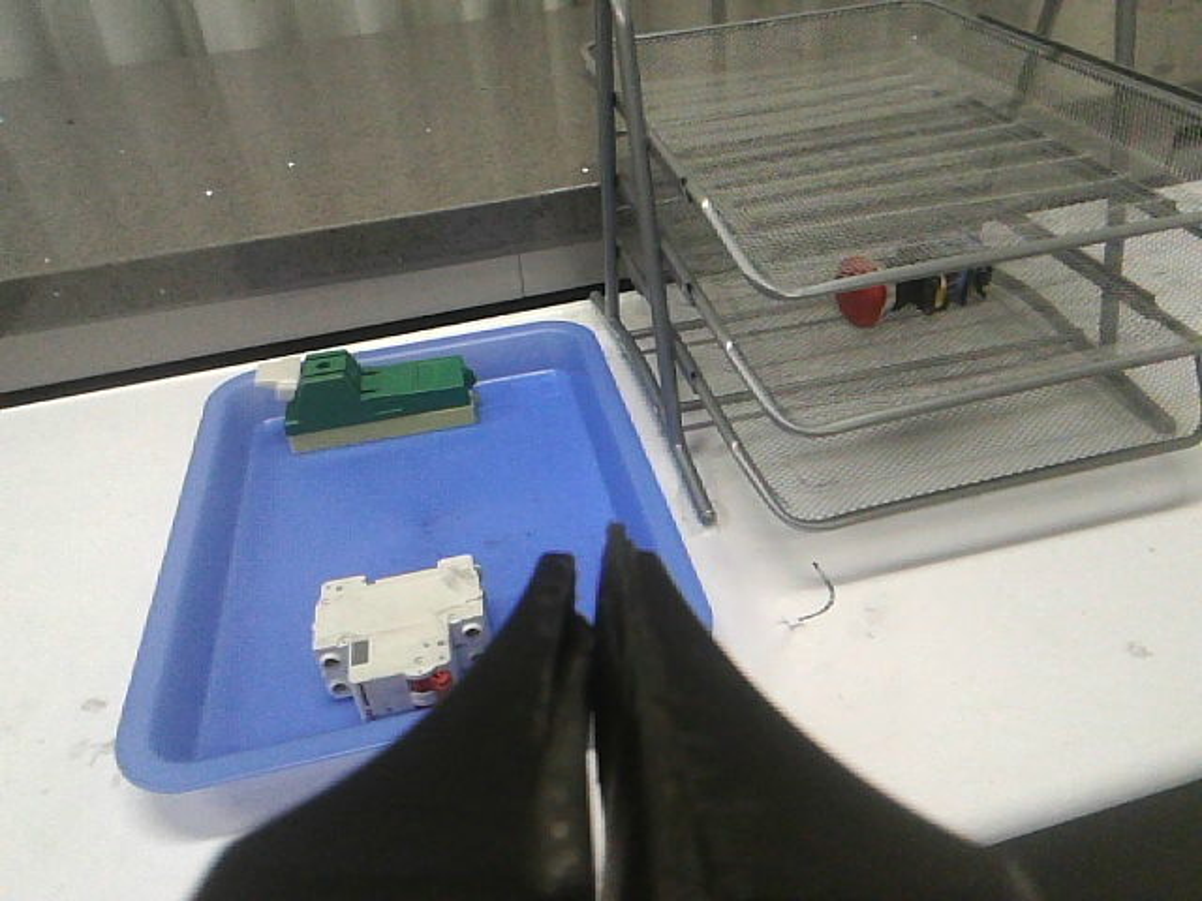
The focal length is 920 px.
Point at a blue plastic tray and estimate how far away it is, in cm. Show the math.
Position in the image: (228, 702)
Endpoints: (154, 600), (651, 475)
Apparent size = √((651 − 154)² + (600 − 475)²) = 512 px
True size ≈ 25.9 cm
Distance from the camera = focal length × true size ÷ apparent size = 920 × 25.9 ÷ 512 = 46.5 cm
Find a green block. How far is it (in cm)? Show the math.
Position in the image: (348, 402)
Endpoints: (288, 405), (474, 378)
Apparent size = √((474 − 288)² + (405 − 378)²) = 188 px
True size ≈ 11.7 cm
Distance from the camera = focal length × true size ÷ apparent size = 920 × 11.7 ÷ 188 = 57.3 cm
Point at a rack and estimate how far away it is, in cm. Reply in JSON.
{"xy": [915, 139], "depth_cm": 55.0}
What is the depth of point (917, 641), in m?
0.435
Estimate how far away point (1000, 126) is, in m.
0.546
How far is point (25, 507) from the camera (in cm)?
57.7
